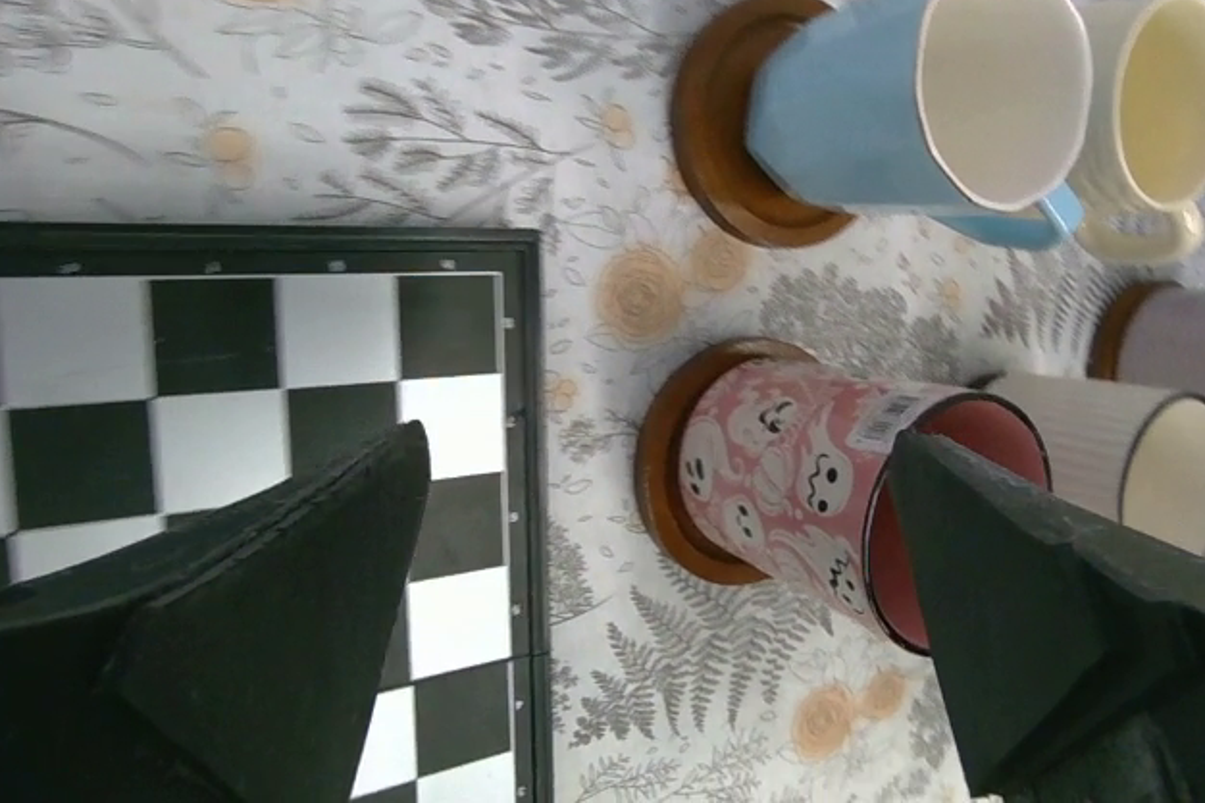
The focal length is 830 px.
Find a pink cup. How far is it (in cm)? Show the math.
Location: (792, 426)
Edges: (797, 585), (905, 383)
Span in the image = √((905 − 797)² + (585 − 383)²) = 229 px
Real span ≈ 7.8 cm
Distance = focal length × real span ÷ span in the image = 830 × 7.8 ÷ 229 = 28.3 cm
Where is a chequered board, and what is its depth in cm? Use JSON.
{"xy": [101, 389], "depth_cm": 23.7}
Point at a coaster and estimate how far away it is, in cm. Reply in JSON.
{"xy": [757, 214], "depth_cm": 35.2}
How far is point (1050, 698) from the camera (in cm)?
9.1
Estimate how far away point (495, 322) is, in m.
0.291
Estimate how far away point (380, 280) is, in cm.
27.1
